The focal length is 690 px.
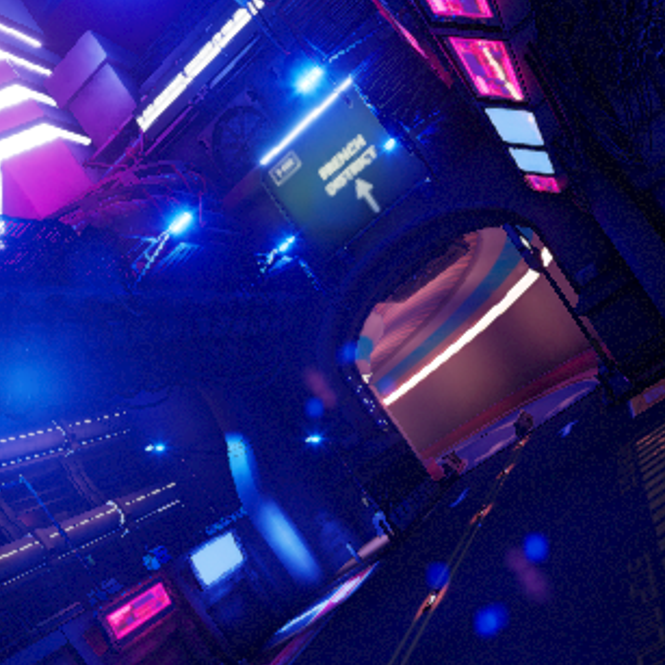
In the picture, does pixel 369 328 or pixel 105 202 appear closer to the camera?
pixel 105 202

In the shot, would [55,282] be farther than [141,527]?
No

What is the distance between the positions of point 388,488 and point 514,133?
55.8 feet

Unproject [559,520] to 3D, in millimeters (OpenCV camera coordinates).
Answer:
(5280, 4362, 15063)

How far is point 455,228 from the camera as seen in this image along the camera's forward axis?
3650 centimetres

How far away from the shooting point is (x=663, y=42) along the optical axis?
29.6 meters

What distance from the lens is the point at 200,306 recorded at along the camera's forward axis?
28254 millimetres

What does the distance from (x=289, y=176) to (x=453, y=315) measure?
30.8 m

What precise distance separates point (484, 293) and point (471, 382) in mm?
12735

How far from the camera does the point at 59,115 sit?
43863 millimetres

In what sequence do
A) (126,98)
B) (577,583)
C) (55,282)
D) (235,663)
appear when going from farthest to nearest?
(126,98)
(235,663)
(55,282)
(577,583)

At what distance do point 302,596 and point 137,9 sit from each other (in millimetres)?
38370

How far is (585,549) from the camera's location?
1196cm

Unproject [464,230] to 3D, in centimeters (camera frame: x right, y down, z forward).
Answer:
(729, -516, 3846)

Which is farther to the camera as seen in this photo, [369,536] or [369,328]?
[369,328]

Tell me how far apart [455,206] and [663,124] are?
32.0ft

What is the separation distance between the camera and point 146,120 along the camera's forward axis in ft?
133

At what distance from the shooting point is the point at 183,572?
26.8m

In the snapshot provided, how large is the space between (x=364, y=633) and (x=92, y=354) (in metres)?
12.7

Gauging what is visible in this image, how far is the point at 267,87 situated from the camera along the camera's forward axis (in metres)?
40.5

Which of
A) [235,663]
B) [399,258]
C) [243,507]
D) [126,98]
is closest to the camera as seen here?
[235,663]

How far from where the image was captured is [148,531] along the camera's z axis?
35.8 metres

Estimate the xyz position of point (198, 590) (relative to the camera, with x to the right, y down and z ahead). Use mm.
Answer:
(-5270, 10267, 26684)
